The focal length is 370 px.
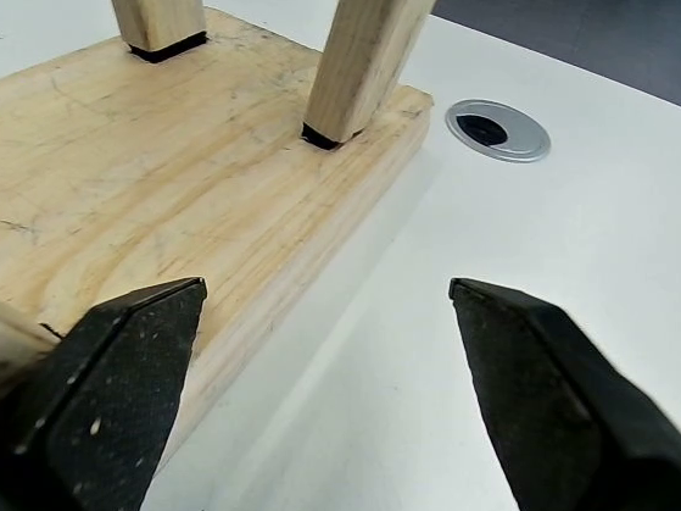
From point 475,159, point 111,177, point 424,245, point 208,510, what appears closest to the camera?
point 208,510

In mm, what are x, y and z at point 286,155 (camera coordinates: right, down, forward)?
(-20, -37, 138)

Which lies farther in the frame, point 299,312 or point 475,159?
point 475,159

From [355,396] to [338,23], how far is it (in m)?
0.12

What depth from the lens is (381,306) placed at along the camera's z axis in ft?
0.43

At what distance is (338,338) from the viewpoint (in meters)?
0.12

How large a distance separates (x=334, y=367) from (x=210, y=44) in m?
0.17

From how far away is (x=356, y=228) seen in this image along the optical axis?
0.497 ft

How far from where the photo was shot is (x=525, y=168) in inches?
7.74

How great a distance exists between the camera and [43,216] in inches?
4.14

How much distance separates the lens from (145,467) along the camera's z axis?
0.07 meters

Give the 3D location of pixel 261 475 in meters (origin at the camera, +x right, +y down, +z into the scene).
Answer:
(-0.021, 0.058, 0.095)

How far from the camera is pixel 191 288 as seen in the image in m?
0.09

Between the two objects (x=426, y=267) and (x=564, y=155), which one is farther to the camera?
(x=564, y=155)

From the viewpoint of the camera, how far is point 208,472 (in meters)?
0.09

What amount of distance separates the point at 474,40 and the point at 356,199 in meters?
0.23

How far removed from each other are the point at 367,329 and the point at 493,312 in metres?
0.05

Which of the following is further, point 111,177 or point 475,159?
point 475,159

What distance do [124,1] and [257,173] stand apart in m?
0.10

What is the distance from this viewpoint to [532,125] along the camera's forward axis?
0.736ft

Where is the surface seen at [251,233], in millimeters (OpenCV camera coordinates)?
(-28, -7, 114)

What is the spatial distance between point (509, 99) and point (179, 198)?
215 mm

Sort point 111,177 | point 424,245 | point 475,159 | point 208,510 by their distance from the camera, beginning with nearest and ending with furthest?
point 208,510 < point 111,177 < point 424,245 < point 475,159
